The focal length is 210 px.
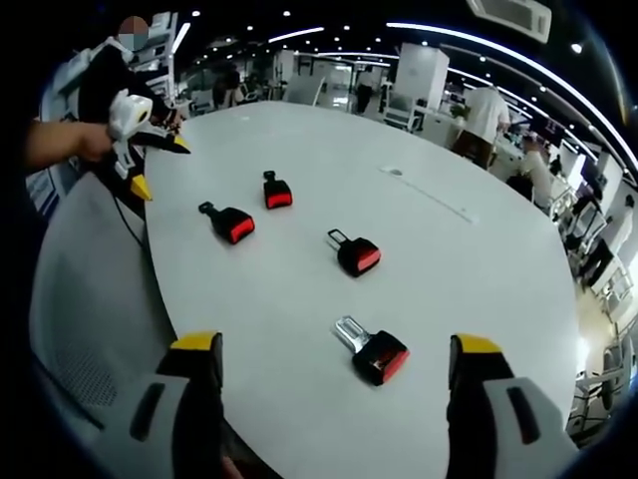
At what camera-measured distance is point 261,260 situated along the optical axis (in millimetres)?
295

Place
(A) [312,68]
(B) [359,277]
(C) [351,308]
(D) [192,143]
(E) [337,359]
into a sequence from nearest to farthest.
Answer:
(E) [337,359] < (C) [351,308] < (B) [359,277] < (D) [192,143] < (A) [312,68]

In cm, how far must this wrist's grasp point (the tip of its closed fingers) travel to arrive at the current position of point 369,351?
9.3

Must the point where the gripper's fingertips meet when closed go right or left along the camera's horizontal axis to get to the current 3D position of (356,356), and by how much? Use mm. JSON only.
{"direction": "right", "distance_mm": 27}

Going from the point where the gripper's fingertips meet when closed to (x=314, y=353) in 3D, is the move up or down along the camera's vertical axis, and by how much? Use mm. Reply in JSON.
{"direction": "down", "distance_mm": 59}

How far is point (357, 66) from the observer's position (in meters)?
3.85

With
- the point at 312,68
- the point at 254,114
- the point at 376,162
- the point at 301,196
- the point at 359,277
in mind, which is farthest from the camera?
the point at 312,68

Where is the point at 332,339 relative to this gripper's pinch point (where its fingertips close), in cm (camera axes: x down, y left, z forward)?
(4.7, -0.3, 9.7)

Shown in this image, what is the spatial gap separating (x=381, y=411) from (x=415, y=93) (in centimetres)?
559.1

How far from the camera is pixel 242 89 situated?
3976mm

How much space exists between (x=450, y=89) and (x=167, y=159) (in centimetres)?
572.2

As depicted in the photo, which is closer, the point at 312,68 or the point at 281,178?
the point at 281,178

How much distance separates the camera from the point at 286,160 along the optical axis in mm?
545

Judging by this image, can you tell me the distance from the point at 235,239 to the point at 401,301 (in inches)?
10.19

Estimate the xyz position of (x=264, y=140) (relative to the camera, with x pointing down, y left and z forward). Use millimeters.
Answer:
(-374, 223, 673)

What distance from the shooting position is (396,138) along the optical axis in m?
0.84

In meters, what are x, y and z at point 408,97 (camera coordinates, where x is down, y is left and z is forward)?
(-2.159, -1.205, 2.388)

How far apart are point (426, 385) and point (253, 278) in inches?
10.18

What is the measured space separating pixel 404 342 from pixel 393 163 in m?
0.54

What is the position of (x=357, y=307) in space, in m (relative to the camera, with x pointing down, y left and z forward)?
(0.080, -0.039, 0.255)

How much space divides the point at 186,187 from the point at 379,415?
583 millimetres

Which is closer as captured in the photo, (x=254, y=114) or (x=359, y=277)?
(x=359, y=277)

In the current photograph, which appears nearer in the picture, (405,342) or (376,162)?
(405,342)

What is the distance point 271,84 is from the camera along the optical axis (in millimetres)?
4143

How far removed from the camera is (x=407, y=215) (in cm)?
40.4

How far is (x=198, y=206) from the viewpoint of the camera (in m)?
0.38

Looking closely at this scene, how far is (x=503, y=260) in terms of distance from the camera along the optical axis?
1.104 ft
